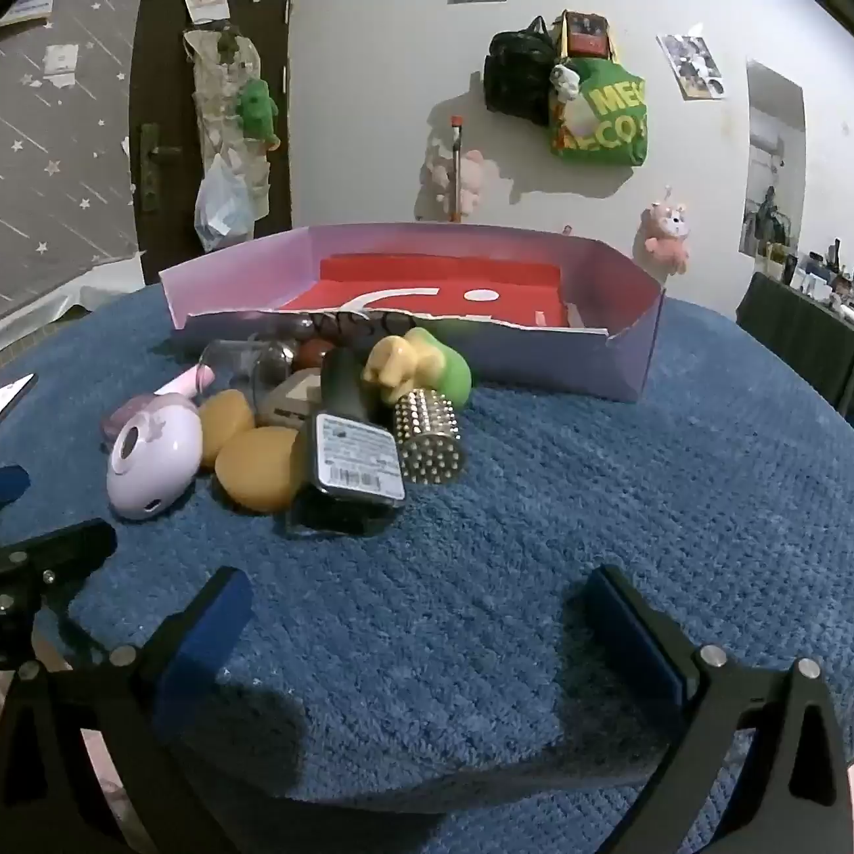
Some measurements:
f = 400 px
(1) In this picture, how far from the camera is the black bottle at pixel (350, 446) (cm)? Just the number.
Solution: 12.4
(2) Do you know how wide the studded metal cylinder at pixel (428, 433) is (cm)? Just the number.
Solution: 2.3
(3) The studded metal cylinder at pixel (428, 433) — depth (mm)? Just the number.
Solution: 139
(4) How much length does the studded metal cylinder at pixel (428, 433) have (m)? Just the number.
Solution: 0.038
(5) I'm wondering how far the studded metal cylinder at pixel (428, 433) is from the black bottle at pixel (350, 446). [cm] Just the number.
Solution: 2.9
